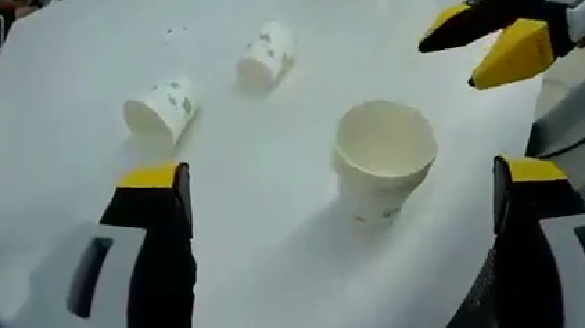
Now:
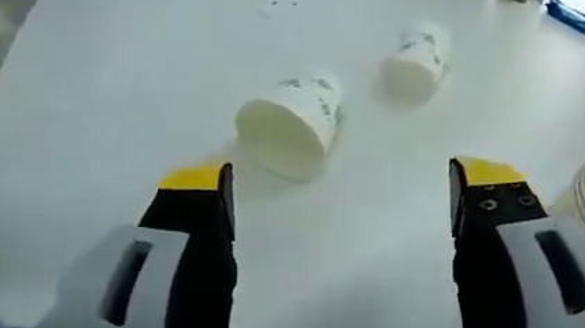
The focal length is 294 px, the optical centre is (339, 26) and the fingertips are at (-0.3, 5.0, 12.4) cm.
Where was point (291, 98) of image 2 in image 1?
[148, 97]
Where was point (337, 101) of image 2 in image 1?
[185, 95]
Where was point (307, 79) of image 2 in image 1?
[163, 83]
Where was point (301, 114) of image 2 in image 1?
[153, 106]
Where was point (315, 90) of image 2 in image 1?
[166, 89]
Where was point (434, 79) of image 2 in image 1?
[272, 70]
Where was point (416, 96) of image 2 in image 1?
[262, 86]
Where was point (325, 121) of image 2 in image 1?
[172, 110]
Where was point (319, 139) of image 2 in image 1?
[165, 120]
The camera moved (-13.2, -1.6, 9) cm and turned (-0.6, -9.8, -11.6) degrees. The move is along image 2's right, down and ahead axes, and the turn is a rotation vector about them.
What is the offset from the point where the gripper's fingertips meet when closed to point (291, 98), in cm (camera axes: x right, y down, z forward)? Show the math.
Match in image 1: (148, 97)
Lens distortion: too large to triangulate
Depth by eye ≈ 19.5 cm
Right of the camera ≈ -3.3 cm
Down from the camera ≈ 5.0 cm
From the fingertips = (right, down, depth) − fingertips = (-3.3, 5.0, 19.5) − (-0.3, 5.0, 12.4) = (-3.0, 0.0, 7.1) cm
Between the fingers? no
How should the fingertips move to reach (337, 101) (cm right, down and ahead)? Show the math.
Match in image 1: (185, 95)
Lens distortion: too large to triangulate
Depth by eye ≈ 23.2 cm
Right of the camera ≈ -0.2 cm
Down from the camera ≈ 6.1 cm
From the fingertips = (right, down, depth) − fingertips = (-0.2, 6.1, 23.2) − (-0.3, 5.0, 12.4) = (0.1, 1.1, 10.8) cm
Between the fingers? no
